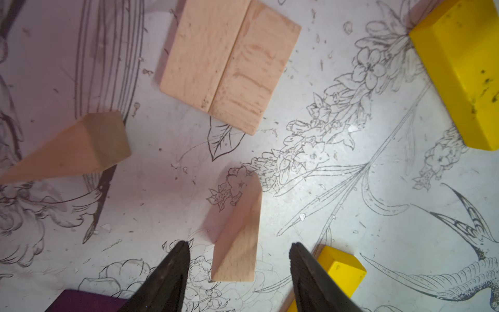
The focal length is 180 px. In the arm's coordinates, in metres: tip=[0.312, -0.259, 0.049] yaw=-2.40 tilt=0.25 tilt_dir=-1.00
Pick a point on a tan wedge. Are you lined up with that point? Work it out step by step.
Tan wedge: pixel (237, 235)
Going straight down, the gripper lands at: (241, 241)
Gap right in the picture ≈ -0.002 m
Gap up in the picture ≈ 0.004 m
Picture right, in the arm's axes = (cos(yaw), sin(yaw)) = (cos(-2.40), sin(-2.40)) = (-0.737, -0.675)
Picture up, in the arm's axes = (-sin(yaw), cos(yaw)) = (0.675, -0.737)
Move = gap right × picture right + gap up × picture up = -0.002 × (-0.737, -0.675) + 0.004 × (0.675, -0.737) = (0.004, -0.002) m
Target = tip + move = (0.312, -0.259) + (0.004, -0.002) = (0.316, -0.261) m
Distance to move = √(0.004² + (-0.002)²) = 0.004 m
Lined up (within 0.02 m)? 0.004 < 0.02, so yes
